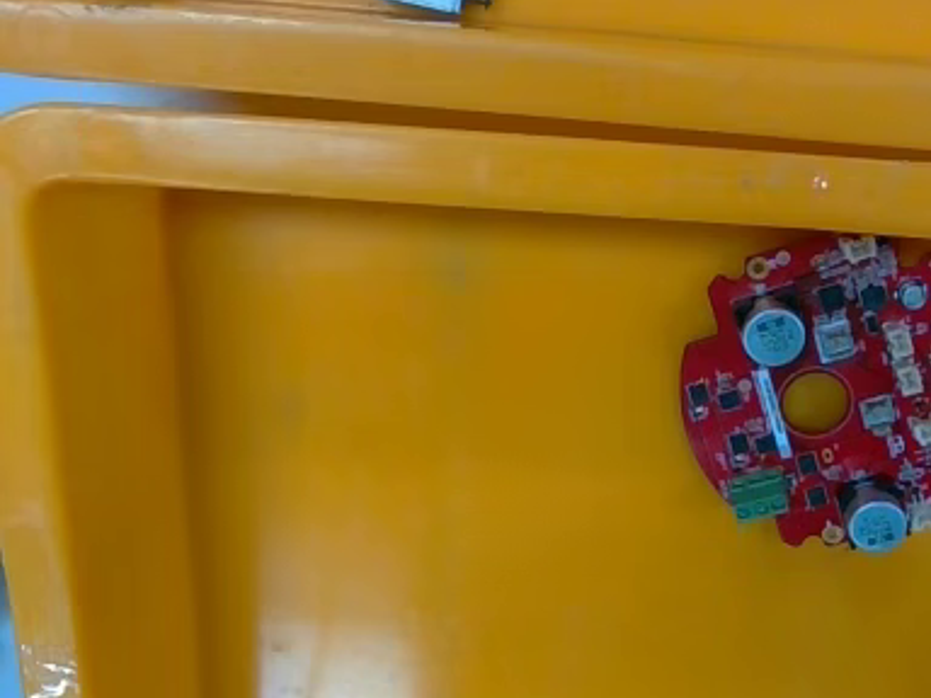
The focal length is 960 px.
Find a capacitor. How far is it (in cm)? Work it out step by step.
Location: (769, 330)
Endpoints: (747, 320), (801, 352)
Apparent size = sqrt((801 - 747)^2 + (352 - 320)^2) = 63 px
Actual size: about 1.7 cm
Distance from the camera = focal length * actual size / apparent size = 960 * 1.7 / 63 = 25.9 cm
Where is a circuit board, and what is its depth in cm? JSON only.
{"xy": [922, 372], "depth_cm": 26.1}
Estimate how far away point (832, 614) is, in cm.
30.1
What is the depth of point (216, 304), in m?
0.263
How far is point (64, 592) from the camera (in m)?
0.220
